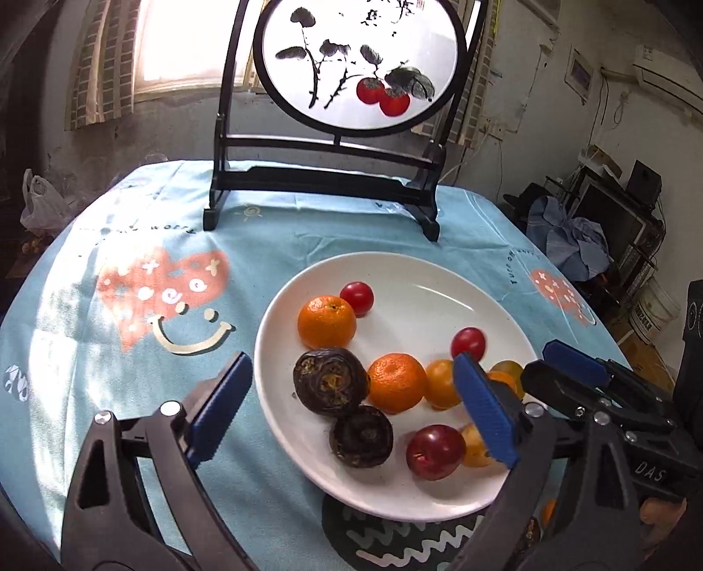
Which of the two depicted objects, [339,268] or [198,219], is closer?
[339,268]

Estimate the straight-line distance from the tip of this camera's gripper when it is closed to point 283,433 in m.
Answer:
0.066

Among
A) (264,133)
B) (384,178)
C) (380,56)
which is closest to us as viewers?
(380,56)

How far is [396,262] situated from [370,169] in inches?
33.51

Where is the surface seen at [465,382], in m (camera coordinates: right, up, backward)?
(0.047, -0.043, -0.099)

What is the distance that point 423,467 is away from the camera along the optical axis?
13.2cm

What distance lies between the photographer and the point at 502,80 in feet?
2.697

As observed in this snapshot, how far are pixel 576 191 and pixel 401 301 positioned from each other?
157.1cm

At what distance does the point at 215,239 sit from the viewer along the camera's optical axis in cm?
29.2

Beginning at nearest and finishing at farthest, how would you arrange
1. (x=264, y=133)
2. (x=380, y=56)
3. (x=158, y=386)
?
(x=158, y=386)
(x=380, y=56)
(x=264, y=133)

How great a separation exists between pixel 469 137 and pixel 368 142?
391 millimetres

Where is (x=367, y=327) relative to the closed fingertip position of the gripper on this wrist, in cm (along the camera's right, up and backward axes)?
(1.5, -1.0, -11.8)

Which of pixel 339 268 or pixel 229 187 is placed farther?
pixel 229 187

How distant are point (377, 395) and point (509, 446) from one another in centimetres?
12.0

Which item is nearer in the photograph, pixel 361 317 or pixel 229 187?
pixel 361 317

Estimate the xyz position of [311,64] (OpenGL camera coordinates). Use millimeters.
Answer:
(-56, 300, -288)

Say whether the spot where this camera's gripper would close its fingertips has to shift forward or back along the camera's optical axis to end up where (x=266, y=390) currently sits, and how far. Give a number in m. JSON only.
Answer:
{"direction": "forward", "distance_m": 0.022}

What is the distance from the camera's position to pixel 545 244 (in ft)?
2.930

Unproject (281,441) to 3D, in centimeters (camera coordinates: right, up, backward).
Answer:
(-3.9, -9.1, -12.8)

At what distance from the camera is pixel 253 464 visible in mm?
135

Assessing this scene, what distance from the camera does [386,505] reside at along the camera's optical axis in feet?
0.369

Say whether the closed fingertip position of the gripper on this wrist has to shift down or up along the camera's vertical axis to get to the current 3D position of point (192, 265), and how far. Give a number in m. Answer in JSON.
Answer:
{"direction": "up", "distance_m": 0.049}

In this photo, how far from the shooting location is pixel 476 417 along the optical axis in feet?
0.278

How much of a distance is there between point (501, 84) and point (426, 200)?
99.4 cm

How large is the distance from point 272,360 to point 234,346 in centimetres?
4.8

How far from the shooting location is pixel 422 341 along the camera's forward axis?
0.249 metres

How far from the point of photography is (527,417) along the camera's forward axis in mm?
63
